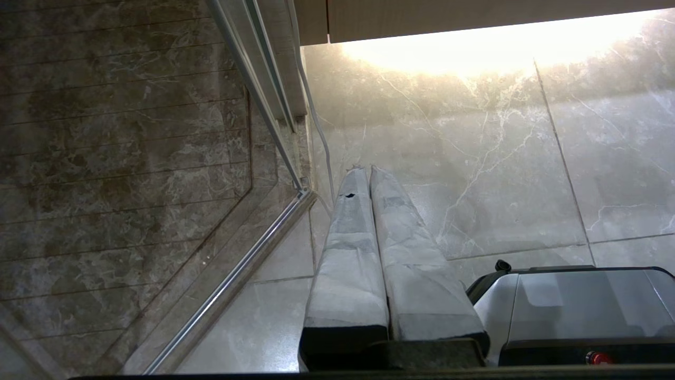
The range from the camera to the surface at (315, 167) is 75 cm.
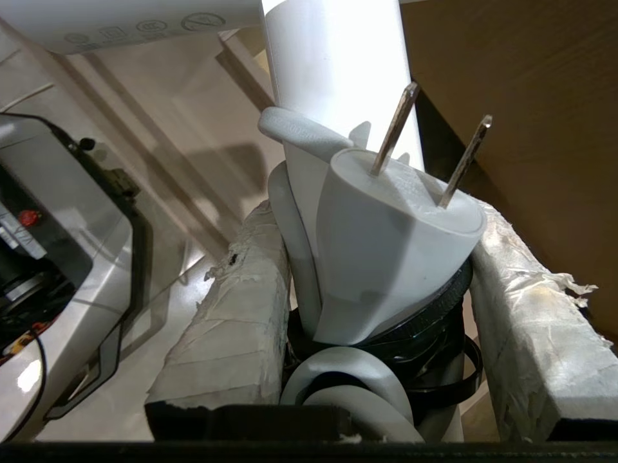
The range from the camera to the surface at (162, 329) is 96 cm.
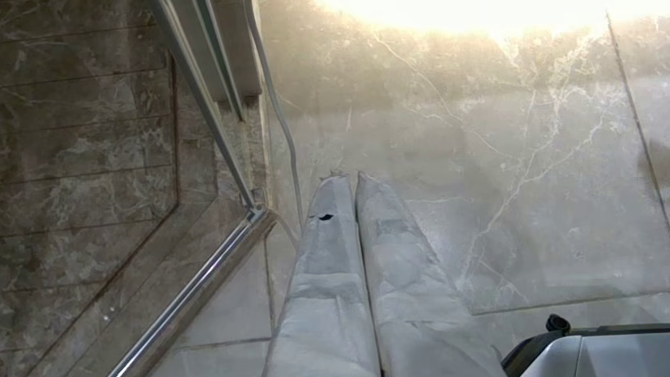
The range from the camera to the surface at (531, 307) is 72 cm.
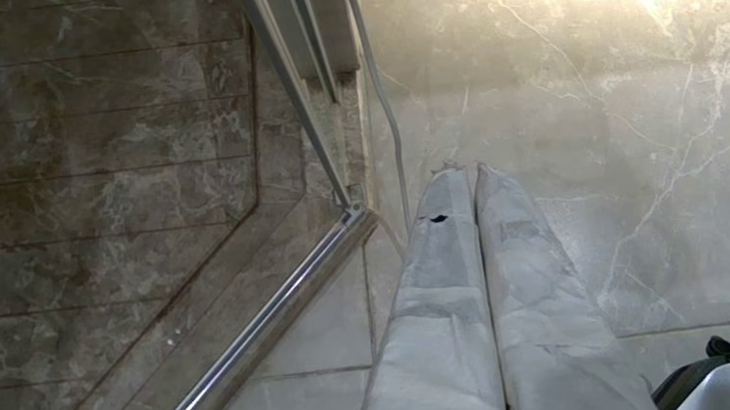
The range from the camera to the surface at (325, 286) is 72 cm.
